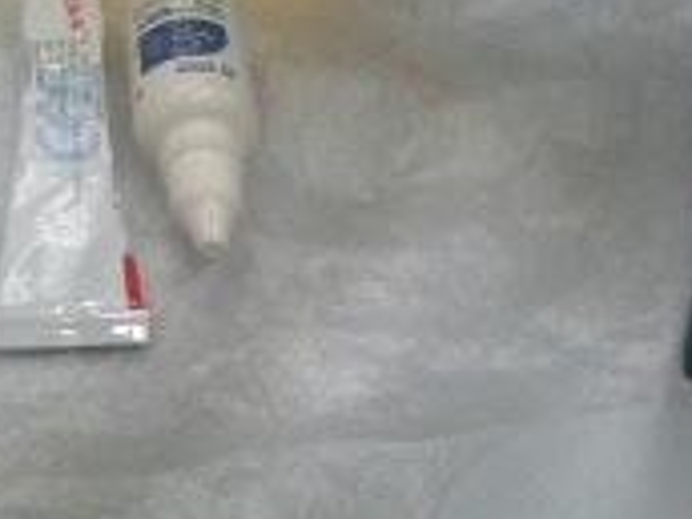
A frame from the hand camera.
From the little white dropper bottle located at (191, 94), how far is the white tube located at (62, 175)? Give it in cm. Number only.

3.6

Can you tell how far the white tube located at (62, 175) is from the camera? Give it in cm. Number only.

20.2

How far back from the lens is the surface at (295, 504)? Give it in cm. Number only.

17.3

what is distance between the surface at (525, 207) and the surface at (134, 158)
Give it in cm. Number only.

10.2

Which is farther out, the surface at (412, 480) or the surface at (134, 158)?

surface at (134, 158)

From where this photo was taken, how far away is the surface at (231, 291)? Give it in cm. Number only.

20.1

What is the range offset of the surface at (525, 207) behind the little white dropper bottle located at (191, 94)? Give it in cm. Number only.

3.4

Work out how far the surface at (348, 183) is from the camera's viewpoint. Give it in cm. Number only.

22.8

